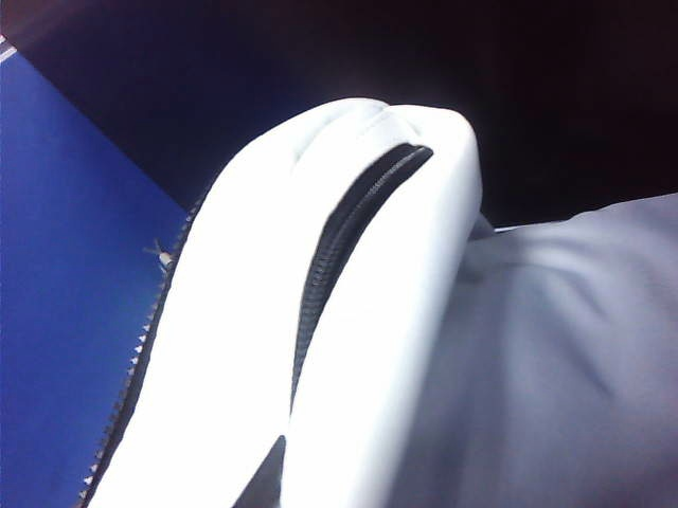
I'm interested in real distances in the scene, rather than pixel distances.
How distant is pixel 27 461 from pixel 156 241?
0.306 metres

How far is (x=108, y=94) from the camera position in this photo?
14.53 inches

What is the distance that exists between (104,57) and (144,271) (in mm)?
392

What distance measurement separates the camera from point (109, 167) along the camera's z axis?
25.49 inches

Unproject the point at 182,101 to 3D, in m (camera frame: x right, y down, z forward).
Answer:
(-0.113, -0.106, 0.338)

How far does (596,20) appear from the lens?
19.2cm

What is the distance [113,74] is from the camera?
34.6cm

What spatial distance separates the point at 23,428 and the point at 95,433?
0.084 m

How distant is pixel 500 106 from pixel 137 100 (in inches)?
10.40

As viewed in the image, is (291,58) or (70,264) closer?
(291,58)

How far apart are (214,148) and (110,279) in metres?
0.359

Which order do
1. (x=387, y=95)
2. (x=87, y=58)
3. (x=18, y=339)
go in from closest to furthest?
(x=387, y=95) → (x=87, y=58) → (x=18, y=339)

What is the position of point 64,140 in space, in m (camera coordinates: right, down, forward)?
(-0.354, -0.141, 0.609)

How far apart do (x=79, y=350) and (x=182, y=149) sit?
1.188ft

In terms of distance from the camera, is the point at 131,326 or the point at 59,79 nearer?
the point at 59,79

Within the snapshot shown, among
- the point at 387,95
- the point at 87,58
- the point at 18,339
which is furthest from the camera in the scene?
the point at 18,339

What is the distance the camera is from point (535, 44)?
0.687 feet

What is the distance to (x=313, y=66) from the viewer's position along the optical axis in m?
0.266

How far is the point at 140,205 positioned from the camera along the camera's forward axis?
673 mm

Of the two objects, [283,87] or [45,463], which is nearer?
[283,87]

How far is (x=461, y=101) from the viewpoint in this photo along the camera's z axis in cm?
24.7

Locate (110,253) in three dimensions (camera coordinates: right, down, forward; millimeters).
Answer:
(-310, 1, 641)

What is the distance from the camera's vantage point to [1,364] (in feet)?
1.796
